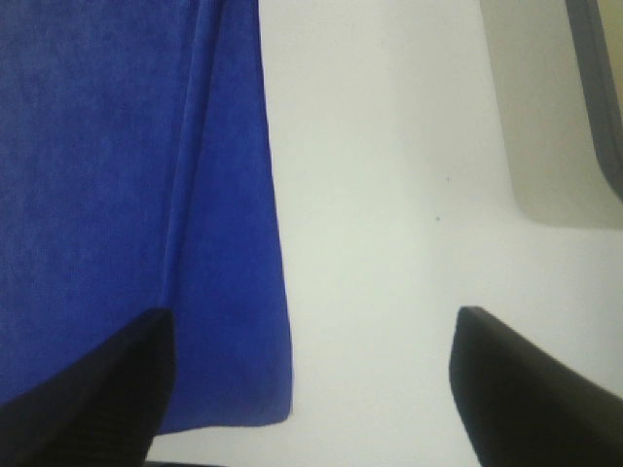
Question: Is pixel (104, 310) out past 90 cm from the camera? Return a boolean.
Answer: False

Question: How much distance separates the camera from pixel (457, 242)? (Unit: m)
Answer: It's roughly 0.409 m from the lens.

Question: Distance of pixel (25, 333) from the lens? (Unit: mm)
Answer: Somewhere near 450 mm.

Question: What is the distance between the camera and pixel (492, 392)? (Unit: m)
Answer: Pixel (492, 392) sits about 0.099 m away.

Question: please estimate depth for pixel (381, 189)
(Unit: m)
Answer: Roughly 0.422 m.

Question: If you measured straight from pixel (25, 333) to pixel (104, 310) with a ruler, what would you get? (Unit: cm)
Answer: The distance is about 7.8 cm.

